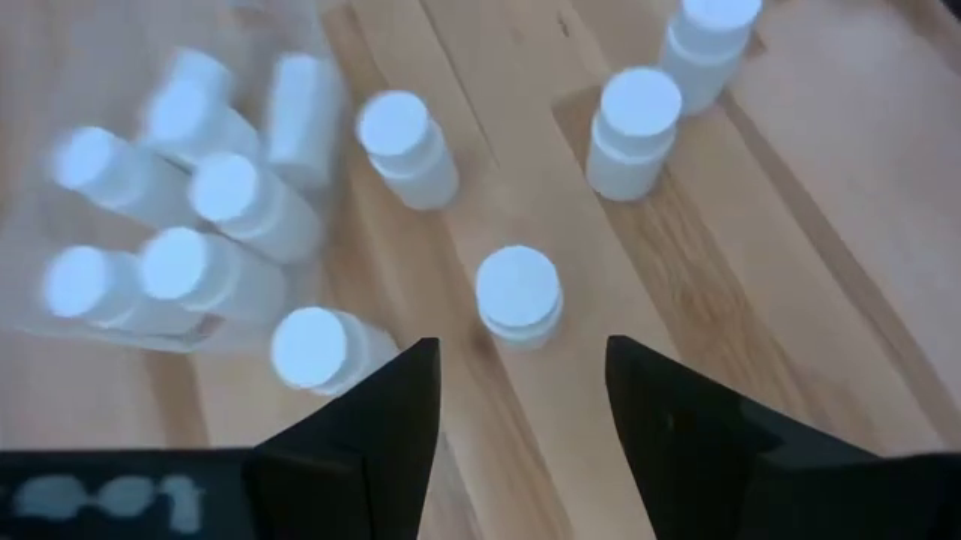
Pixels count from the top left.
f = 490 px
> Numbering them 1 and 2 from the left in this photo, which gets number 1, the bottle near 398,129 or the white cap near 638,113?
the bottle
> Suppose the white cap near 638,113 gets towed away from the bottle near 398,129. Which side of the white cap near 638,113 is at the back, left or right?
left
